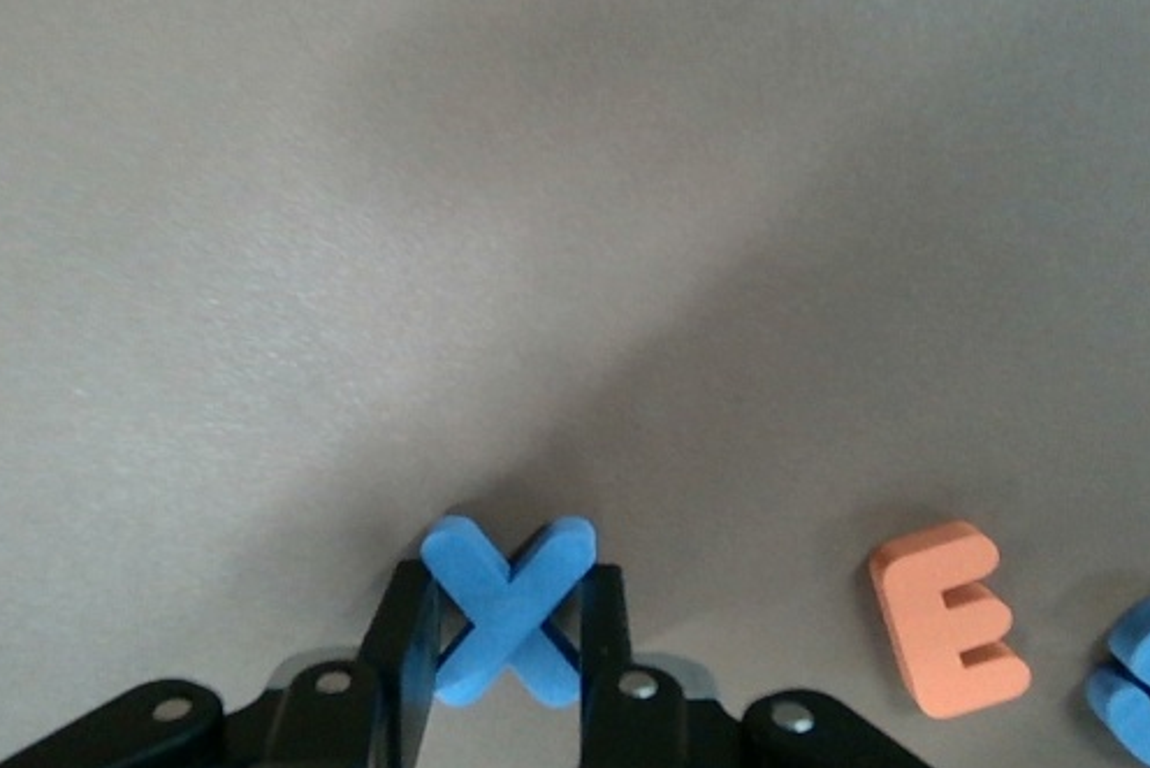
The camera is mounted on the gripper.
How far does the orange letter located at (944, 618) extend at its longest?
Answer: about 33 millimeters
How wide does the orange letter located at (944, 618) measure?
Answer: about 21 millimeters
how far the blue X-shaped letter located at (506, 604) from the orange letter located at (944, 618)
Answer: about 77 millimeters
